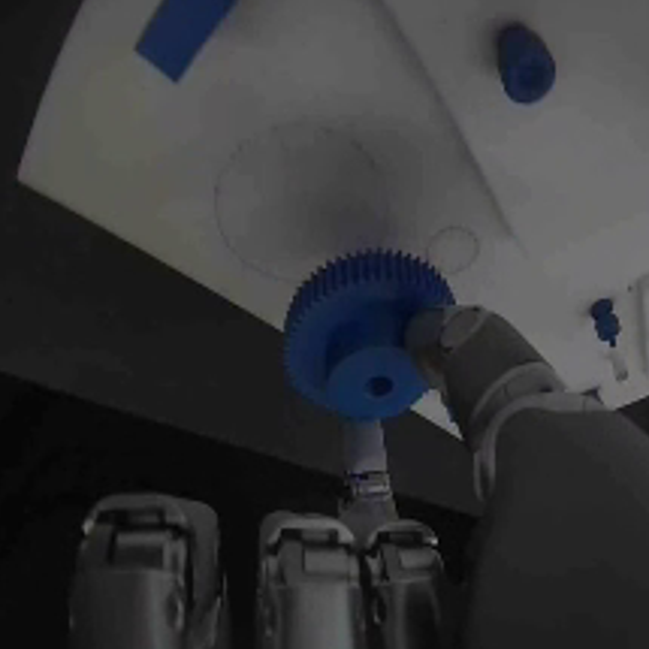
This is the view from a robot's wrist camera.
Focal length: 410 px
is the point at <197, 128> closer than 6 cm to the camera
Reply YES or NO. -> NO.
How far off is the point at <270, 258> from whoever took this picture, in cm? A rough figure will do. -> 17 cm.
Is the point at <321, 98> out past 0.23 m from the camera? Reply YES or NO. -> NO.
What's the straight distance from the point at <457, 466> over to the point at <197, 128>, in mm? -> 340 mm.
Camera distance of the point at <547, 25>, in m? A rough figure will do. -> 0.09 m.
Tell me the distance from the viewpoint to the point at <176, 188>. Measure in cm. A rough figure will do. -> 14 cm.
